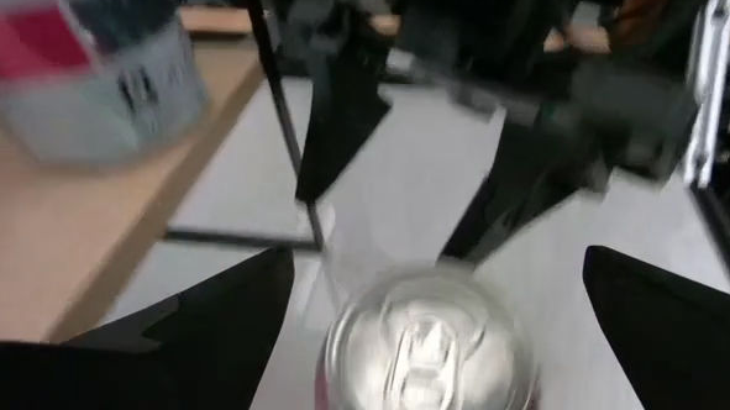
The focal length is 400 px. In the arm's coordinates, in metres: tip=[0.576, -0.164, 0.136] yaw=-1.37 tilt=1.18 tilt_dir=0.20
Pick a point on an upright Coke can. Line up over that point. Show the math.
Upright Coke can: at (425, 345)
Where the gripper would land: (429, 320)
Error right in the image ≈ -0.001 m
Error up in the image ≈ -0.007 m
Image right, in the arm's axes = (cos(yaw), sin(yaw)) = (cos(-1.37), sin(-1.37)) = (0.199, -0.980)
Image up, in the arm's axes = (-sin(yaw), cos(yaw)) = (0.980, 0.199)
Move = error right * image right + error up * image up = -0.001 * (0.199, -0.980) + (-0.007) * (0.980, 0.199) = (-0.007, 0.000) m
New position = tip + move = (0.576, -0.164) + (-0.007, 0.000) = (0.569, -0.164) m
Length of the move = sqrt((-0.007)^2 + 0.000^2) = 0.007 m
Lined up to begin with (within 0.02 m)? 0.007 < 0.02, so yes
